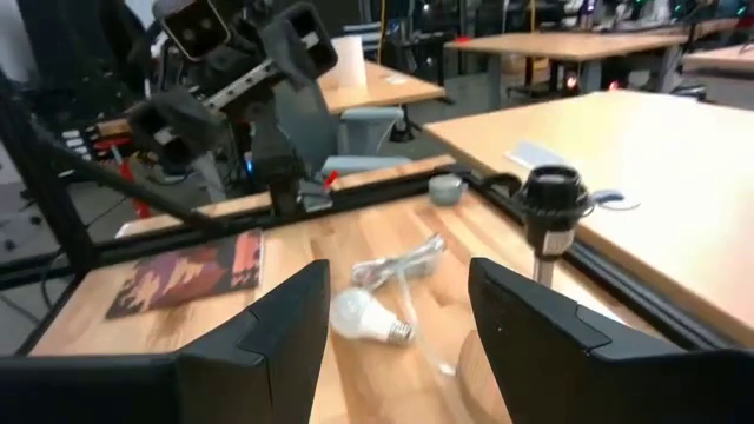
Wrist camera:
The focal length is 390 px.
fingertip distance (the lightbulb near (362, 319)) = 34.2 cm
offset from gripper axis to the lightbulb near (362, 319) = left: 2.7 cm, then down: 21.1 cm
